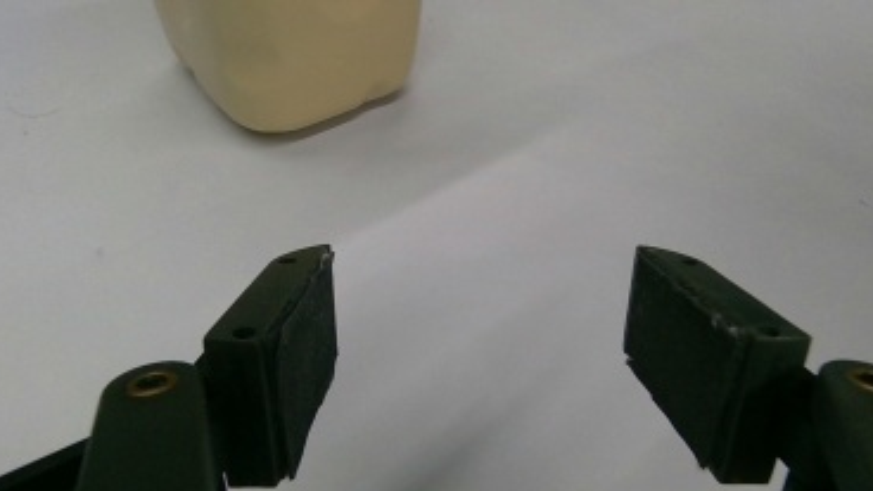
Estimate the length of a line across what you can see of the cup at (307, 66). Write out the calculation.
Real span ~ 8.6 cm
Edges: (186, 66), (411, 66)
Span in pixels = 411 - 186 = 225 px
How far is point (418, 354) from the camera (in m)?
0.156
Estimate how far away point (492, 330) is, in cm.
16.5
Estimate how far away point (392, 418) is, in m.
0.144
